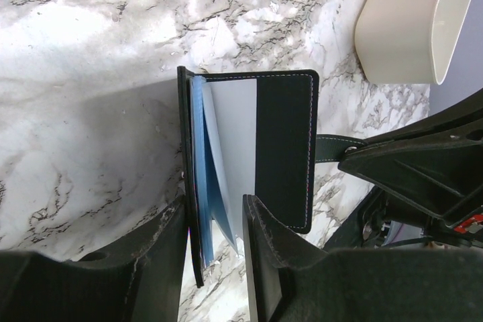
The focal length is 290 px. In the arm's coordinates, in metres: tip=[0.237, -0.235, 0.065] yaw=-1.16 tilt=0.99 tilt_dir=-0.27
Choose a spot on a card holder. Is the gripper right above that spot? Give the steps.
Card holder: pixel (282, 90)
Spot straight below the gripper: (214, 200)
Offset right in the picture ≈ 0.042 m
Offset up in the picture ≈ 0.056 m
Picture right, in the arm's axes = (cos(yaw), sin(yaw)) = (cos(-1.16), sin(-1.16)) = (0.399, -0.917)
Picture up, in the arm's axes = (-sin(yaw), cos(yaw)) = (0.917, 0.399)
Move = offset right × picture right + offset up × picture up = 0.042 × (0.399, -0.917) + 0.056 × (0.917, 0.399) = (0.068, -0.016) m
Target = tip + move = (0.237, -0.235) + (0.068, -0.016) = (0.305, -0.251) m
Distance to move = √(0.068² + (-0.016)²) = 0.070 m
Lined up (within 0.02 m)? 0.070 ≥ 0.02, so no
